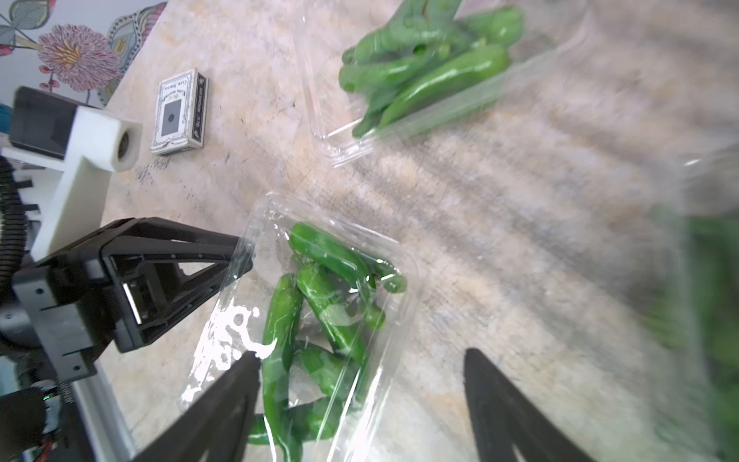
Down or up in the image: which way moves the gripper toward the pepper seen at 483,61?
up
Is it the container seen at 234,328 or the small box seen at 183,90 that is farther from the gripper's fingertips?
small box
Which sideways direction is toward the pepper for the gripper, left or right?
right
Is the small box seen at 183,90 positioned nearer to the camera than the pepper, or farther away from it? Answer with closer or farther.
farther
